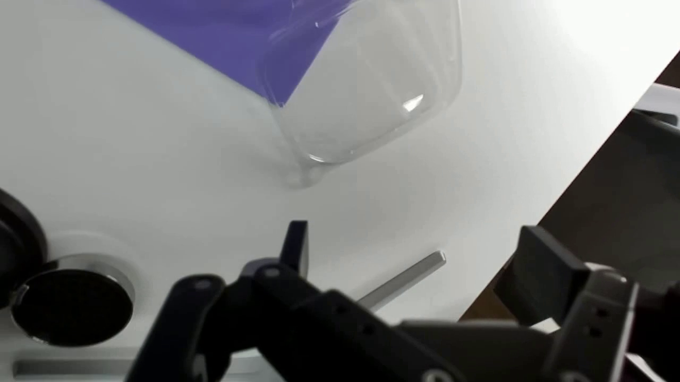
The lid near <372, 79> lies at roughly 35.0 centimetres from the camera.
Pixel <245, 141> lies at roughly 34.0 centimetres from the camera.
Pixel <598, 36> lies at roughly 40.6 centimetres from the camera.
